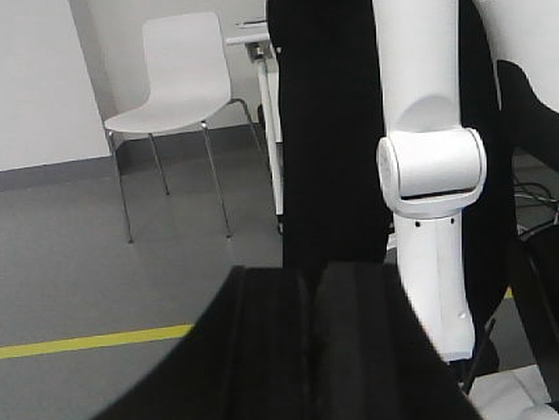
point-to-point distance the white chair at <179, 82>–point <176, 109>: 0.21 m
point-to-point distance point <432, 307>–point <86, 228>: 2.55 m
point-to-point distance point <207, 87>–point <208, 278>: 0.92 m
